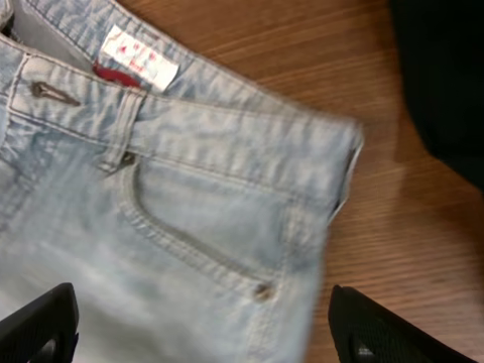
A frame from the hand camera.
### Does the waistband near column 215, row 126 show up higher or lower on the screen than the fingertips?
In the photo, the waistband near column 215, row 126 appears higher than the fingertips.

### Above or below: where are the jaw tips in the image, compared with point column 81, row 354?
In the image, the jaw tips are above point column 81, row 354.

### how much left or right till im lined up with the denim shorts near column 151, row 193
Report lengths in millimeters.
Best guess: 38 mm to the left.

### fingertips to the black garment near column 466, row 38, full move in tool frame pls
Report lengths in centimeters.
Move the gripper 11.6 cm to the right, 6.9 cm up and 9.0 cm forward.

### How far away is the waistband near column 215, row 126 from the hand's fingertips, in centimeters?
Something like 12.3 cm.

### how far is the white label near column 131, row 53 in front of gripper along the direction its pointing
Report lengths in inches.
Close to 6.0 in.

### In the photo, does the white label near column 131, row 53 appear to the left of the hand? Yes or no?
Yes.

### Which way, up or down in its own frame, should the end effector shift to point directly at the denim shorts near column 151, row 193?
For pointing at the denim shorts near column 151, row 193, the required vertical shift in the end effector's frame is down.

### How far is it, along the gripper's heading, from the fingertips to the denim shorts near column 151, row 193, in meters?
0.115 m ahead.

